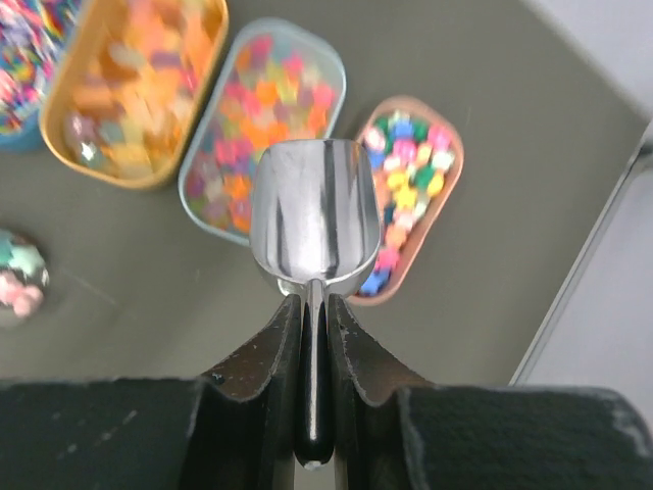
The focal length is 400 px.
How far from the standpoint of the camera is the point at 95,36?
325 millimetres

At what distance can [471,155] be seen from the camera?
1.437ft

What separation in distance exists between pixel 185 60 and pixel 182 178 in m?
0.11

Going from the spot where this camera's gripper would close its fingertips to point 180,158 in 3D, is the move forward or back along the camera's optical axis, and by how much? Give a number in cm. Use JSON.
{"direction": "forward", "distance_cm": 18.2}

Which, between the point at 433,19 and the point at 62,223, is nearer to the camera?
the point at 62,223

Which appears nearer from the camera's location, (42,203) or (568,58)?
(42,203)

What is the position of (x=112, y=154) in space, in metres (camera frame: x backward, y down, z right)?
(-0.333, -0.079, -0.179)

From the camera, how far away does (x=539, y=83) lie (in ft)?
1.52

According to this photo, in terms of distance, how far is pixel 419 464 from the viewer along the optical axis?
0.112 ft

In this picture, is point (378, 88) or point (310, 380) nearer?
point (310, 380)

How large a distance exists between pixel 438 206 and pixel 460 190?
70 mm

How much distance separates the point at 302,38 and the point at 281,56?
0.087 feet

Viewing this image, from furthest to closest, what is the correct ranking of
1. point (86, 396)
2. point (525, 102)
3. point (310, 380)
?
point (525, 102), point (310, 380), point (86, 396)

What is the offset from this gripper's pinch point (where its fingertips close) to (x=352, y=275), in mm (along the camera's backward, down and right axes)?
(-6, -10, 14)

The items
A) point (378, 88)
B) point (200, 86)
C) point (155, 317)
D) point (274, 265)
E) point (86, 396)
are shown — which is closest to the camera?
point (86, 396)

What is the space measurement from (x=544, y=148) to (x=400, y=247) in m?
0.22

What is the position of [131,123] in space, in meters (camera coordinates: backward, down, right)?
(-0.339, -0.107, -0.167)

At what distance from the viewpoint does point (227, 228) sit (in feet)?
1.16

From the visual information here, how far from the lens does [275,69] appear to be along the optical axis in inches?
14.46

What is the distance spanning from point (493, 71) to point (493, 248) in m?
0.20

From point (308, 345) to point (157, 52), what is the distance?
1.106 ft

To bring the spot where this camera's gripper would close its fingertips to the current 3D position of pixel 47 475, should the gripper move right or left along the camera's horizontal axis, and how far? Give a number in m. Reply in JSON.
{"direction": "left", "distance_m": 0.017}

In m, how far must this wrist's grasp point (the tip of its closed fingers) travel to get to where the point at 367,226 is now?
0.04

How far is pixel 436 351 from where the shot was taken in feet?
1.38

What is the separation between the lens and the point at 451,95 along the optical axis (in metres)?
0.43

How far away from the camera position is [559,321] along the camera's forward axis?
472 mm

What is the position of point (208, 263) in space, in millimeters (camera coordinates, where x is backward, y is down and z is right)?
(-367, 14, -108)
